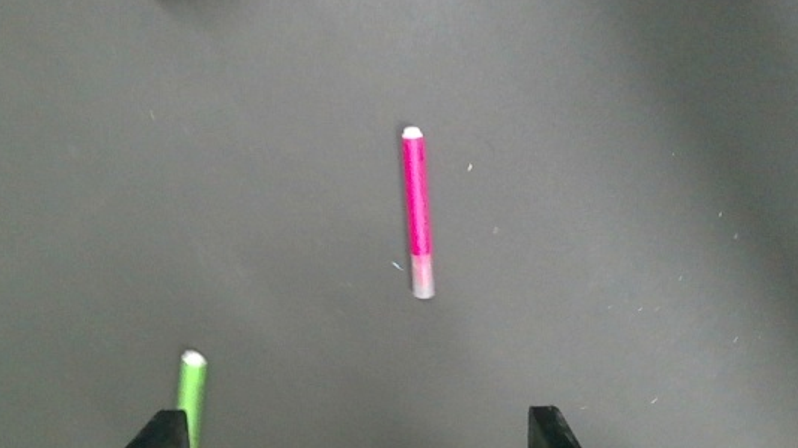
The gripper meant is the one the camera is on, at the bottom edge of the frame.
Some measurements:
Operator: For alignment with the pink marker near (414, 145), is a left correction of the hand required? (yes/no)
Robot: no
Operator: Teleop check — nudging the hand 100 millimeters forward, would it still be short of the pink marker? (yes/no)
Robot: yes
